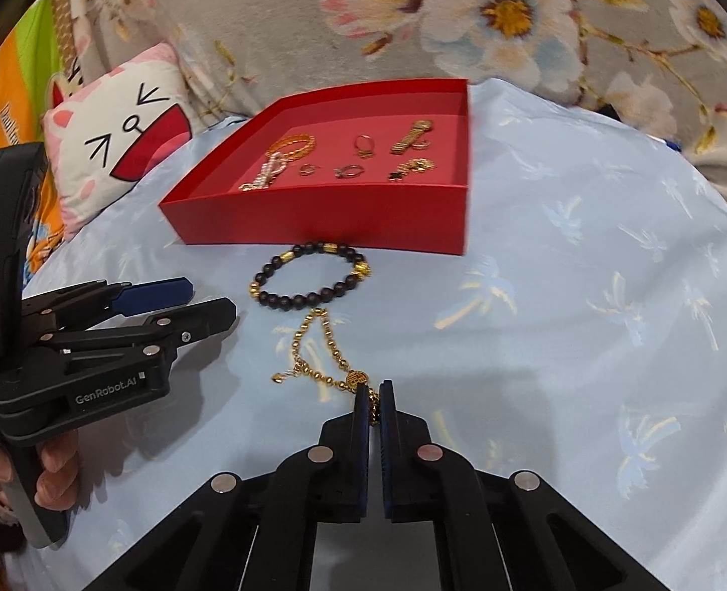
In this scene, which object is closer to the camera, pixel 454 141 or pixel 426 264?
pixel 426 264

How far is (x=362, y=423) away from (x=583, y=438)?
0.314 ft

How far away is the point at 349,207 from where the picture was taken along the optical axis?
173 mm

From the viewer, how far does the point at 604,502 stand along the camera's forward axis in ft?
0.247

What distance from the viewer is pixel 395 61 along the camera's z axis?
372 mm

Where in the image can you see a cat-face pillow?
[117, 135]

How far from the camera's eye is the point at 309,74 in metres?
0.432

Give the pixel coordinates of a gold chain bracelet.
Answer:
(322, 350)

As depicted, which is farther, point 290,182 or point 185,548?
point 290,182

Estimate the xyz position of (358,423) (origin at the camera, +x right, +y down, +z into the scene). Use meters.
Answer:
(-0.002, 0.040, 0.092)

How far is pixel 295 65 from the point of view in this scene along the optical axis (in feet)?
1.375

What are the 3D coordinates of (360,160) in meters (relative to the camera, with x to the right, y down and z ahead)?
(-0.004, -0.127, 0.275)

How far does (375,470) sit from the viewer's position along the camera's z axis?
10.8 cm

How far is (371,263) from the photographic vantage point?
0.616ft

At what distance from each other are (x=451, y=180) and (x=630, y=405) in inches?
7.88

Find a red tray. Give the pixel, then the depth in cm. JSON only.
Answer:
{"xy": [322, 220], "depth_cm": 18.7}

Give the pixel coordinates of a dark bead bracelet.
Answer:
(310, 275)

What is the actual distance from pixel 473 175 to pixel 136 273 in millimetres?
317

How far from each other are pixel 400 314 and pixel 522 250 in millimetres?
91

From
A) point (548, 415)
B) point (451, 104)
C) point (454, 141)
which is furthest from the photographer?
point (451, 104)

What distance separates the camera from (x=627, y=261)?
15.6 cm
